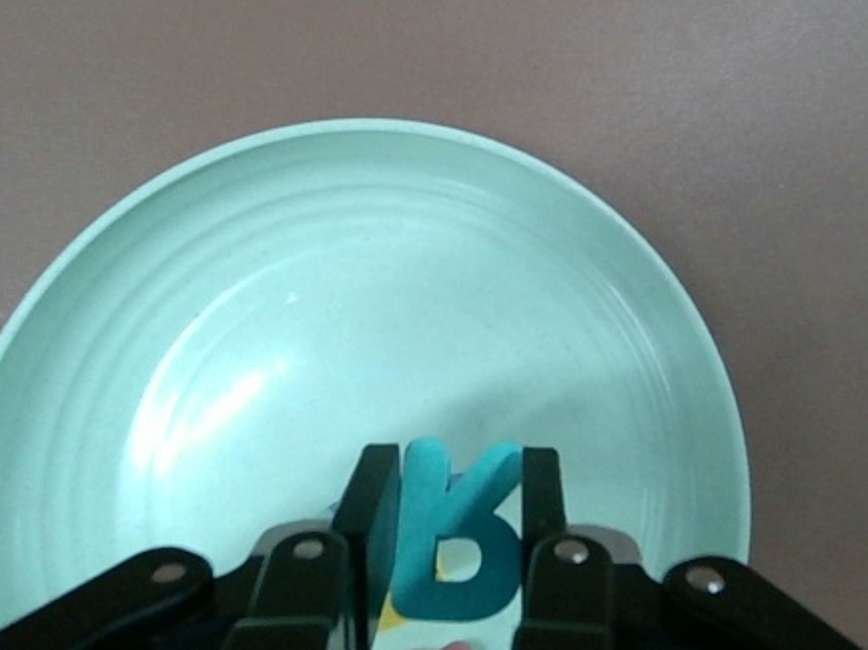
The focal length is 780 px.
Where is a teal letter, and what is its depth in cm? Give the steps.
Location: (456, 534)
Edges: (453, 621), (457, 477)
Size in the image = √((457 - 453)² + (621 - 477)²) = 144 px
Actual size ≈ 2.6 cm
Distance from the camera = focal length × actual size / size in the image = 780 × 2.6 / 144 = 14.1 cm
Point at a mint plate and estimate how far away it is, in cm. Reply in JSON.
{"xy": [263, 317], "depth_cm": 21.9}
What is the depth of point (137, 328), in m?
0.211
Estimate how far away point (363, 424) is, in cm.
21.9
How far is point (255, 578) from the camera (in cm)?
11.8
